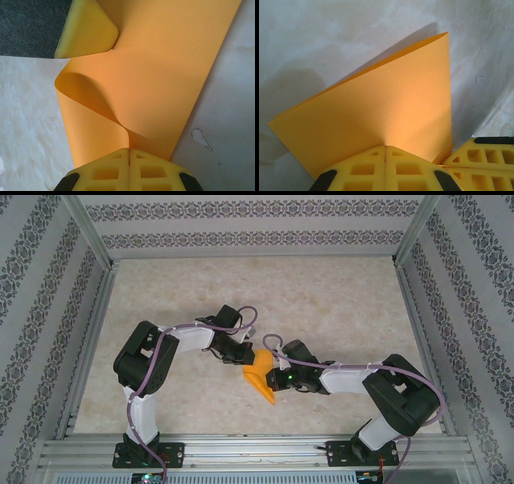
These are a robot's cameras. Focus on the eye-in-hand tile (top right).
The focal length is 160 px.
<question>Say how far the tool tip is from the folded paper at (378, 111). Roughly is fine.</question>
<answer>0.03 meters</answer>
